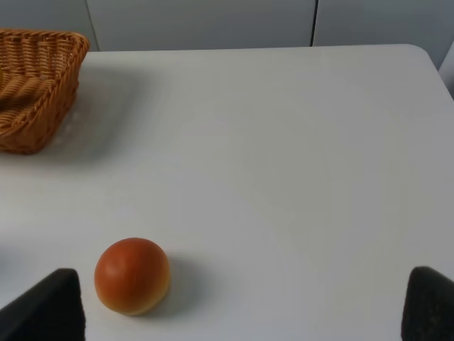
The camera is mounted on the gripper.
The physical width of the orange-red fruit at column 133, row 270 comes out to 6.2cm.
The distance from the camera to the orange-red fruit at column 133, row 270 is 35.3cm.
